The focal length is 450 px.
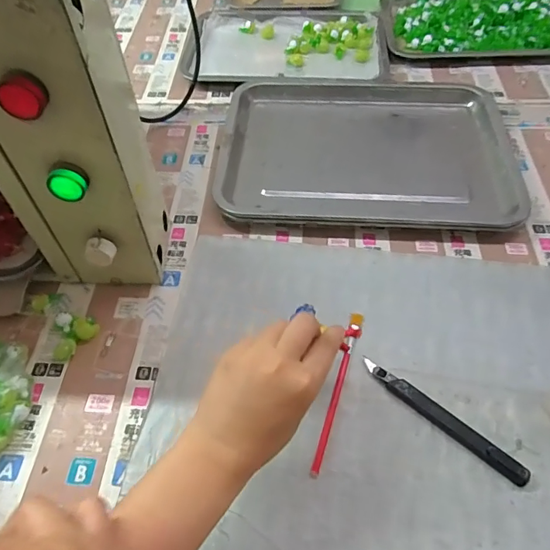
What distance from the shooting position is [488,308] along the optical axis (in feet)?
1.47

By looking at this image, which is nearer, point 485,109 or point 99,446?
point 99,446

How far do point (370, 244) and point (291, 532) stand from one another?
11.45 inches

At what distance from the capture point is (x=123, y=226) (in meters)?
0.40

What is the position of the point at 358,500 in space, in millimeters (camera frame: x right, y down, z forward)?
(65, 174, 346)

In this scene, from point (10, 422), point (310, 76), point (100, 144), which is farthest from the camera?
point (310, 76)

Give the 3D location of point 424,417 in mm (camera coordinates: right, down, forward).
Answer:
(126, 120, 378)

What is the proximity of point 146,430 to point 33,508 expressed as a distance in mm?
157

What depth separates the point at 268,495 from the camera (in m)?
0.34

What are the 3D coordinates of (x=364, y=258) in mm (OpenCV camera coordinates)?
(96, -18, 481)

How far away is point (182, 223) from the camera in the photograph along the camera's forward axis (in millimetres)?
518

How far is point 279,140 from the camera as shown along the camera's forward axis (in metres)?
0.59

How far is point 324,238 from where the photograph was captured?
0.50 meters

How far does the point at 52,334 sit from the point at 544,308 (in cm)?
48.3

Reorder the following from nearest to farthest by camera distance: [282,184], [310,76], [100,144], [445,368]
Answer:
[100,144], [445,368], [282,184], [310,76]

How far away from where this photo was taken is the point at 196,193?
0.54 meters

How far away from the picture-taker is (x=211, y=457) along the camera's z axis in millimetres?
267

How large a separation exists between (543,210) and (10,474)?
0.59 m

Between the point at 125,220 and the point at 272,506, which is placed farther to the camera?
the point at 125,220

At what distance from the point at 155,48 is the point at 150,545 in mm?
733

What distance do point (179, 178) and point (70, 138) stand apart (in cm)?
23.5

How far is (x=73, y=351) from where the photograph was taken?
1.348 feet

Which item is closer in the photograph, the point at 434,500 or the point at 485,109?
the point at 434,500
